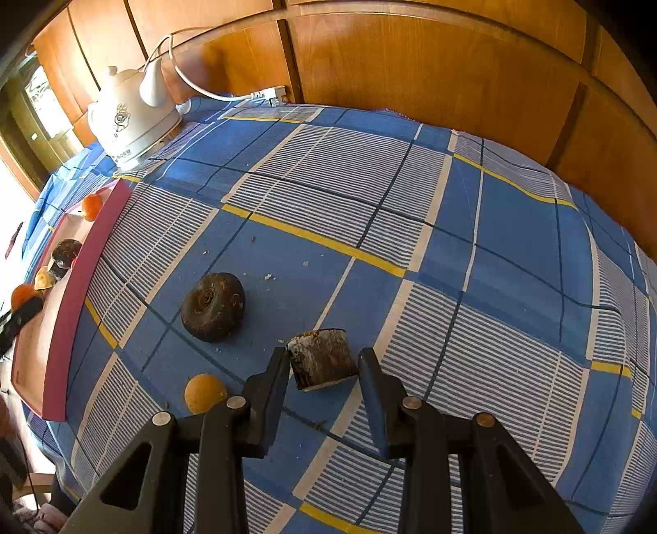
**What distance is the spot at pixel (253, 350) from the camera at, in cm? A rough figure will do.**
15

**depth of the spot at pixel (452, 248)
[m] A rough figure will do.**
0.16

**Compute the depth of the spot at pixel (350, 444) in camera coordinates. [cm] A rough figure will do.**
12

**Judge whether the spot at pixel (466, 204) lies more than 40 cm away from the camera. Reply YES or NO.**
NO

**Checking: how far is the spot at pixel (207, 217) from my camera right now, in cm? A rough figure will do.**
20

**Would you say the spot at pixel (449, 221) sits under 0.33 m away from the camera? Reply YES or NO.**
YES

